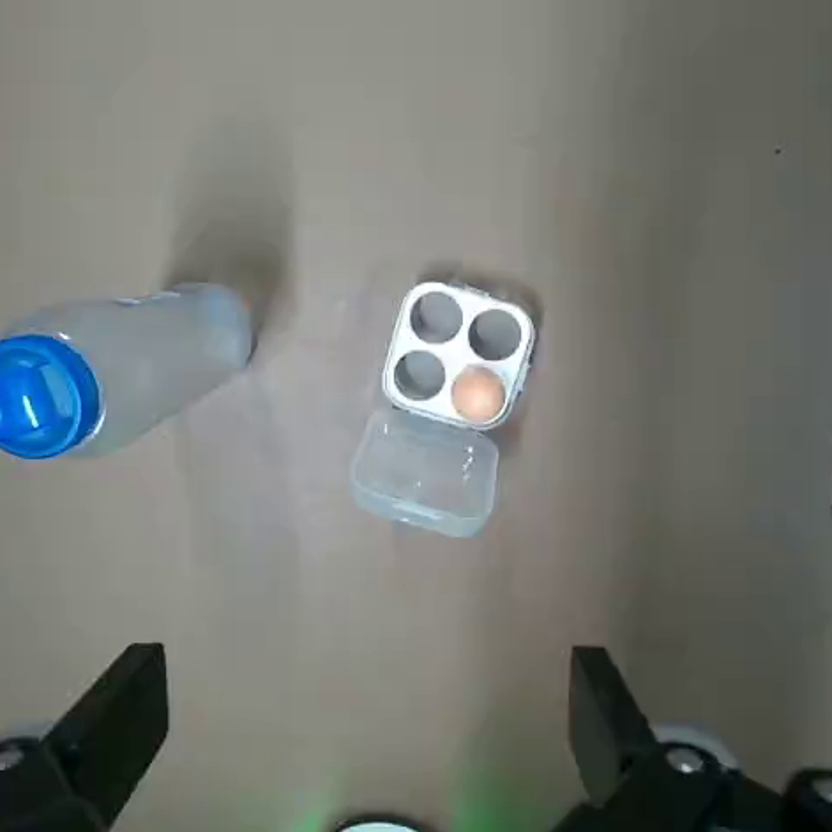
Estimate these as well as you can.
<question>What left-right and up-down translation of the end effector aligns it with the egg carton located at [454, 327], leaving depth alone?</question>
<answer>Right by 0.037m, then up by 0.084m</answer>
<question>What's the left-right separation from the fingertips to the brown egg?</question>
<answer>Right by 0.055m</answer>
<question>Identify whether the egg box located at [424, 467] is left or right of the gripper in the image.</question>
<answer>Right</answer>
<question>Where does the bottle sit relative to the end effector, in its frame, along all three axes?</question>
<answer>Left by 0.160m, then up by 0.056m, then forward by 0.195m</answer>
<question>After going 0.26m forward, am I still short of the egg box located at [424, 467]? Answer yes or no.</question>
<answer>Yes</answer>
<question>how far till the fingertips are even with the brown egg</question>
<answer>Roughly 0.367m</answer>
